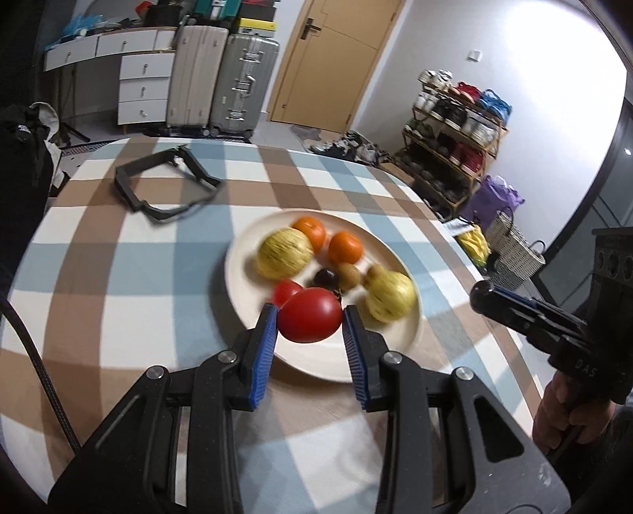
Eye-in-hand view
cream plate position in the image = [332, 360]
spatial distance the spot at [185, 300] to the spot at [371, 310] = 193mm.
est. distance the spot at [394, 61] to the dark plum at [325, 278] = 2906mm.
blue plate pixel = Blue plate not found.
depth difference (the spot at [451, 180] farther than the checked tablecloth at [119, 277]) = 1418mm.
